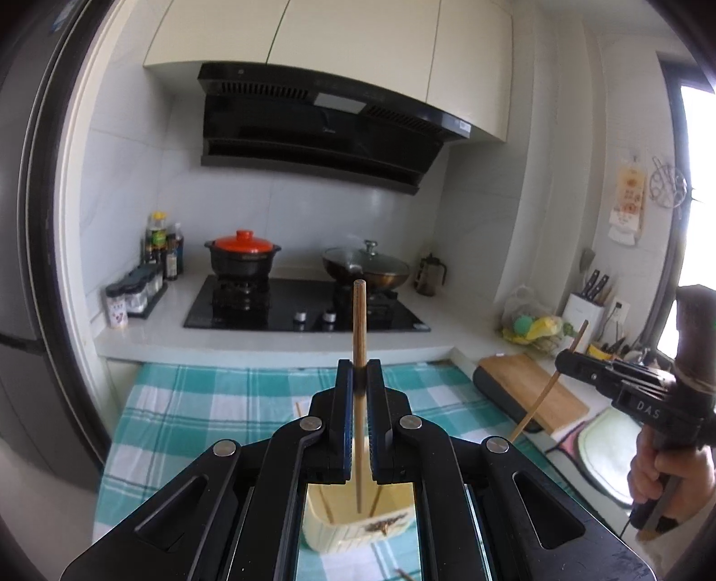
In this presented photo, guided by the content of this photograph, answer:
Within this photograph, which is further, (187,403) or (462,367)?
(462,367)

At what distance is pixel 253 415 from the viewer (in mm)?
494

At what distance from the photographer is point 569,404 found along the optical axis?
538 mm

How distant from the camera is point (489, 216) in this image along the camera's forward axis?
38.55 inches

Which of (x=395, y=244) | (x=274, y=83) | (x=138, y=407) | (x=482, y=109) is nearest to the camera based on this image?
(x=138, y=407)

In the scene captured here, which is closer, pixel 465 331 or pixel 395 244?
pixel 465 331

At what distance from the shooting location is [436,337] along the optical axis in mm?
859

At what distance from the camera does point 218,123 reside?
0.73 m

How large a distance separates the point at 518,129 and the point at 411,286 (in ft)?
2.87

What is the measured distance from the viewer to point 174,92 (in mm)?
684

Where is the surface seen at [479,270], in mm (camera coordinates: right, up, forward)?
(481, 82, 1029)

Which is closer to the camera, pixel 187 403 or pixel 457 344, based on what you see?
pixel 187 403

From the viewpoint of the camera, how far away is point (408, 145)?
3.137 ft

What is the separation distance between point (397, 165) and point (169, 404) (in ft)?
3.53

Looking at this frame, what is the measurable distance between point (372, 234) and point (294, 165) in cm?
46.9

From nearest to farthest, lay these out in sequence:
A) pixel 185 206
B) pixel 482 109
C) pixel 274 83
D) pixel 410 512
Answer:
pixel 410 512, pixel 274 83, pixel 482 109, pixel 185 206

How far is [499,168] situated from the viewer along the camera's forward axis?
2.994 ft

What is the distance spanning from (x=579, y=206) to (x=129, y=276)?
4.918ft

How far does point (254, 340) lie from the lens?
2.156 feet

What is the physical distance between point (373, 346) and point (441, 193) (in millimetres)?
898

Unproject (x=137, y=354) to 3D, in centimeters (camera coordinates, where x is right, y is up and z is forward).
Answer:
(-53.5, -15.2, 51.2)

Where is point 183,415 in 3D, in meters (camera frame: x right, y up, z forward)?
(-0.346, -0.245, 0.435)

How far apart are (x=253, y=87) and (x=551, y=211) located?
3.693 feet
